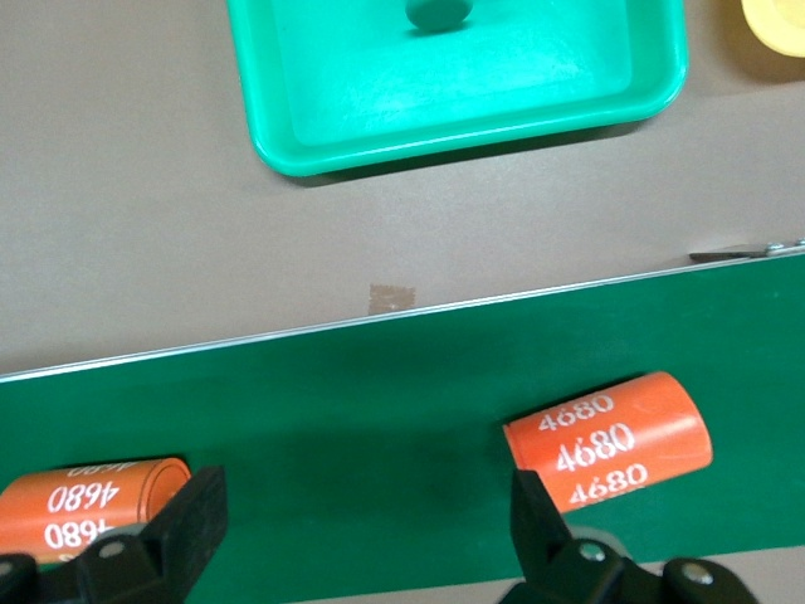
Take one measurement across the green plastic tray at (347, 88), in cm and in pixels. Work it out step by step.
True size ~ 25.0 cm
Edges: (243, 88), (679, 88)
Size in pixels = 679 - 243 = 436 px
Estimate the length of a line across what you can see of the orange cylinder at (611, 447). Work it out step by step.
True size ~ 4.5 cm
Edges: (593, 394), (626, 492)
Size in pixels = sqrt((626 - 593)**2 + (492 - 394)**2) = 103 px
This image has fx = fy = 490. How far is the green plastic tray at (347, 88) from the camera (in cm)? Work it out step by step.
Distance = focal length * true size / size in pixels = 490 * 25.0 / 436 = 28.1 cm
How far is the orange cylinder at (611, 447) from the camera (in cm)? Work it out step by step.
Distance = focal length * true size / size in pixels = 490 * 4.5 / 103 = 21.4 cm
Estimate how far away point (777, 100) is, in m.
0.289
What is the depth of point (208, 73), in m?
0.310
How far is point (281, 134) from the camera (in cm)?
29.9
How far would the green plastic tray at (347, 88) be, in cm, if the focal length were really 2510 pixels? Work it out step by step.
Distance = focal length * true size / size in pixels = 2510 * 25.0 / 436 = 143.9 cm
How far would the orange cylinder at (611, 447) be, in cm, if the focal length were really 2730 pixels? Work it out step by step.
Distance = focal length * true size / size in pixels = 2730 * 4.5 / 103 = 119.3 cm
